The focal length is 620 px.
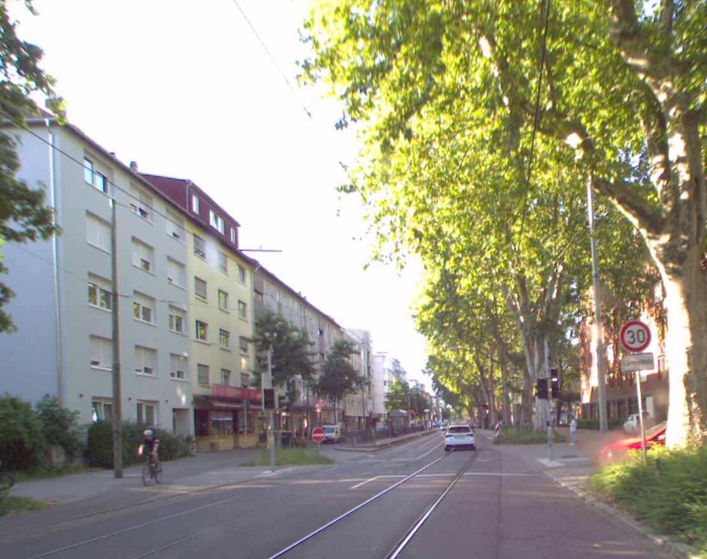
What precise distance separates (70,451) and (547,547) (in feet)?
79.6

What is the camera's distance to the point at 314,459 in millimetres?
26976

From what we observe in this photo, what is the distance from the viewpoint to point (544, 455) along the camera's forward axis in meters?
24.3

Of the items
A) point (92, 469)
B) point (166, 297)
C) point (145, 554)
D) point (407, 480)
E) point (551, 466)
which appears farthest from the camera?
point (166, 297)

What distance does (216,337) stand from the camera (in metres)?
45.3

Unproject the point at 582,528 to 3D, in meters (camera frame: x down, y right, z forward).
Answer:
(3.40, 3.21, 7.86)

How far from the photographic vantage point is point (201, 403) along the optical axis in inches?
1633

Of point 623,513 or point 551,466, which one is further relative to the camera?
point 551,466

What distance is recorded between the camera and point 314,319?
2907 inches

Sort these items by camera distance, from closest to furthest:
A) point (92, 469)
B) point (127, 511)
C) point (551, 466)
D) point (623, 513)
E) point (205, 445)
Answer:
point (623, 513) < point (127, 511) < point (551, 466) < point (92, 469) < point (205, 445)

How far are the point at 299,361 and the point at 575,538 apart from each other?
39203mm

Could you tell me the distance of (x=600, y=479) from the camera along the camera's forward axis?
454 inches

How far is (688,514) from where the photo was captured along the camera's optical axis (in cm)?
702

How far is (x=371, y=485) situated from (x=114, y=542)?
7.54 metres

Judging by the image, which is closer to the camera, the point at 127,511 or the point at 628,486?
the point at 628,486

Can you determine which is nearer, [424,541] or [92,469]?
[424,541]

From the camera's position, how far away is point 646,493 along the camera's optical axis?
8.41 m

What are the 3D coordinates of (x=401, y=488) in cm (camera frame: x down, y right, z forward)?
(492, 113, 1428)

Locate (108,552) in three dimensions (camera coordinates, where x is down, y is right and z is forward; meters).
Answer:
(3.54, -3.19, 8.17)

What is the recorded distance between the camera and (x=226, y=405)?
138 ft

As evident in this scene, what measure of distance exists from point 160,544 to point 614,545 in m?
6.18

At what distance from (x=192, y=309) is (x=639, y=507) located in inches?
1437

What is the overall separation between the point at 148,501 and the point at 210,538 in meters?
6.88
